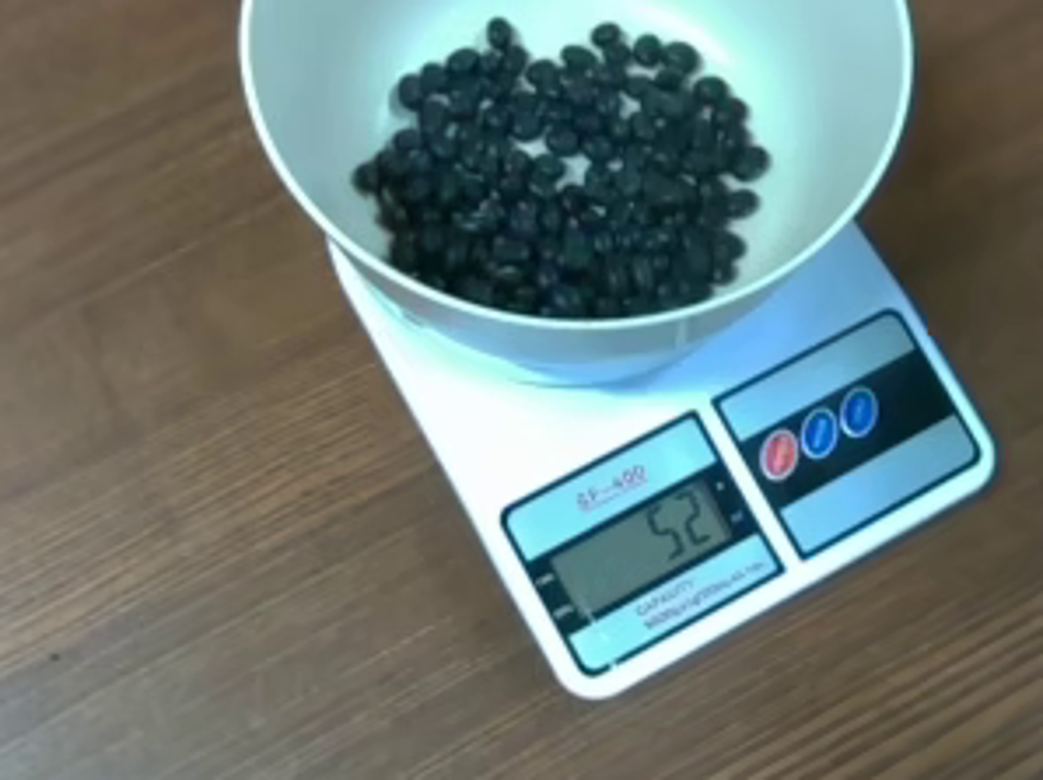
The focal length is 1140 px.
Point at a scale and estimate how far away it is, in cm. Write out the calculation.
Location: (687, 487)
Opposite edges: (455, 486), (876, 257)
Size in the image = √((876 - 455)² + (486 - 257)²) = 479 px
Real size ≈ 14.9 cm
Distance = focal length · real size / size in the image = 1140 · 14.9 / 479 = 35.5 cm
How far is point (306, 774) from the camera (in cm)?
32.7
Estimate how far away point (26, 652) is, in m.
0.33
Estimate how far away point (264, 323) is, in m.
0.36
